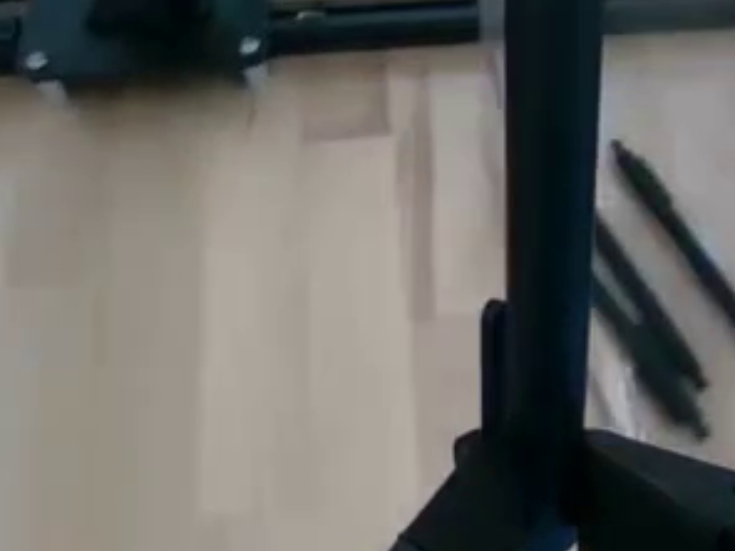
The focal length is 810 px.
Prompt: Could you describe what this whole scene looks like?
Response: A pale wooden surface made of joined strips fills most of the view. A dark vertical bar and other black gripper parts cross the right side, with several black pens lying beyond them. Along the top edge there is a dark piece of hardware with shiny bolts.

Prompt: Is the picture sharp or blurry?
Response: The picture is rather blurry, with soft edges and little fine detail.

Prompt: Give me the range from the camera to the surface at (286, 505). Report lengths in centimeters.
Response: 34.1

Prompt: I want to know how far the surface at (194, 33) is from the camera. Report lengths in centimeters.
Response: 44.3

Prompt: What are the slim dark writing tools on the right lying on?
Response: A light wooden surface

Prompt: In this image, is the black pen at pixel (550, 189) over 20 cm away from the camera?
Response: nope

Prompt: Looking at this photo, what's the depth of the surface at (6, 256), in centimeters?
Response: 41.7

